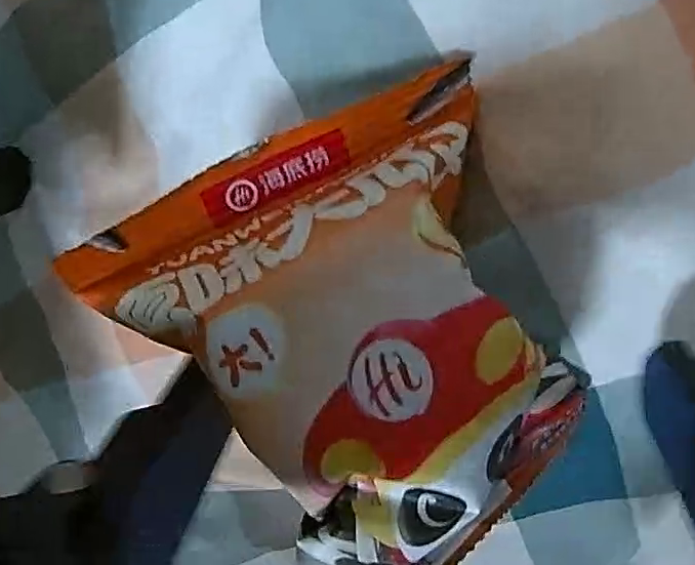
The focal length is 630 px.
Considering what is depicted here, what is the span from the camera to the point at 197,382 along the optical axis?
0.10 meters

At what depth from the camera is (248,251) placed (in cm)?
9.5

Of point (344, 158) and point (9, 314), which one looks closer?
point (344, 158)

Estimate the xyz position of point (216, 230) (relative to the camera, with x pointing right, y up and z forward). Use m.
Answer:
(-0.020, 0.008, 0.096)

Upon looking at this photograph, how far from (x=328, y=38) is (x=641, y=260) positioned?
0.218 ft

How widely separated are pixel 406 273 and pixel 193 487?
5.1 cm

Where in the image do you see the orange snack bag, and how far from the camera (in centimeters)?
(341,306), 9.5 centimeters

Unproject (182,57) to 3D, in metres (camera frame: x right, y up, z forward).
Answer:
(-0.032, 0.041, 0.112)

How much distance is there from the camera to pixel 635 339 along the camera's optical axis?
0.10 meters

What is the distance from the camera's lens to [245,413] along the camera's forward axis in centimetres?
9.7

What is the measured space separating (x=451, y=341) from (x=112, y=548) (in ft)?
0.19

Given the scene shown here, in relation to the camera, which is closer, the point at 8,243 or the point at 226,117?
the point at 226,117

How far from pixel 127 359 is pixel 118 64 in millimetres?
68

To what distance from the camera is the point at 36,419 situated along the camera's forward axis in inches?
6.63

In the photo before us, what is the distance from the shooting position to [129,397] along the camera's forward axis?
15.1 centimetres

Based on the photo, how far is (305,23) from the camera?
104 mm

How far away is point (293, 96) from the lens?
11.0 cm
